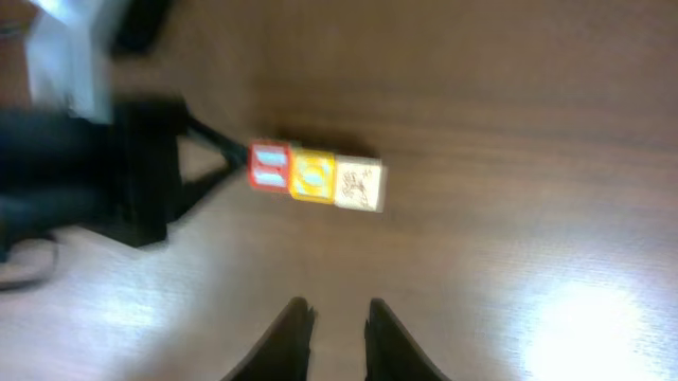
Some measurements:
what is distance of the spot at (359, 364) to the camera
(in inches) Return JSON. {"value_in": 11.0}
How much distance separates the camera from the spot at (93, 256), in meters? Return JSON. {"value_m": 0.311}
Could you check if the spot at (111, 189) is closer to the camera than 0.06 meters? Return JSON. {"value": false}
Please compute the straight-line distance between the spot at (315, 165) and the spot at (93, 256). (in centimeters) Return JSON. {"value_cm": 23.6}
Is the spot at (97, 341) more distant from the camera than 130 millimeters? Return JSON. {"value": true}
